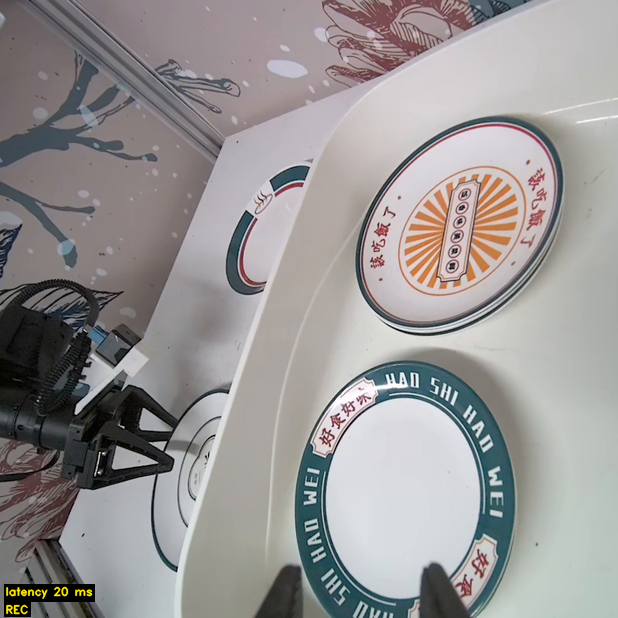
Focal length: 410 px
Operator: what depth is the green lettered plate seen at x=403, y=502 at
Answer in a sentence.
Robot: The z-distance from the camera to the green lettered plate seen at x=403, y=502 is 11.8 in.
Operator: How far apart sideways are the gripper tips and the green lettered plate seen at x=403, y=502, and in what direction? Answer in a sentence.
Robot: Relative to the jaws, the side-to-side position of the green lettered plate seen at x=403, y=502 is 1.4 in right.
